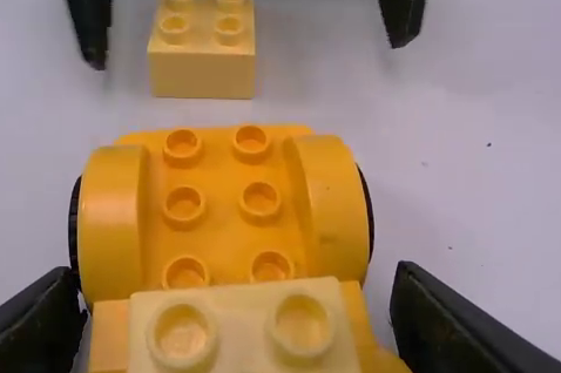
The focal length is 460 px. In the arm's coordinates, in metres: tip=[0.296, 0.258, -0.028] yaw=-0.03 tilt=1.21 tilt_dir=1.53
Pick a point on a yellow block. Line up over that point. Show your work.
Yellow block: at (240, 204)
Going straight down, the gripper lands at: (235, 290)
Error right in the image ≈ 0.001 m
Error up in the image ≈ 0.014 m
Image right, in the arm's axes = (cos(yaw), sin(yaw)) = (cos(-0.03), sin(-0.03)) = (1.000, -0.030)
Image up, in the arm's axes = (-sin(yaw), cos(yaw)) = (0.030, 1.000)
Move = error right * image right + error up * image up = 0.001 * (1.000, -0.030) + 0.014 * (0.030, 1.000) = (0.001, 0.014) m
Goal = tip + move = (0.296, 0.258) + (0.001, 0.014) = (0.297, 0.272) m
Distance to move = sqrt(0.001^2 + 0.014^2) = 0.014 m
Lined up before moving (within 0.02 m)? 0.014 < 0.02, so yes
